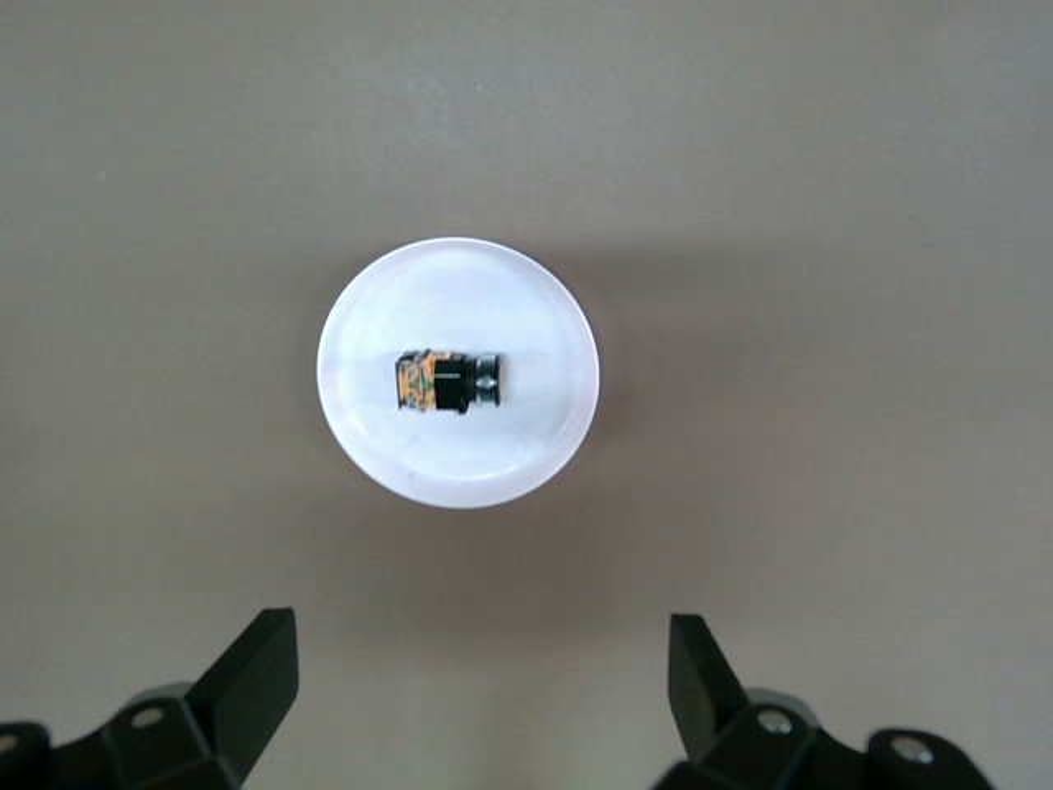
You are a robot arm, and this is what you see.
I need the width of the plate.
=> 7 inches
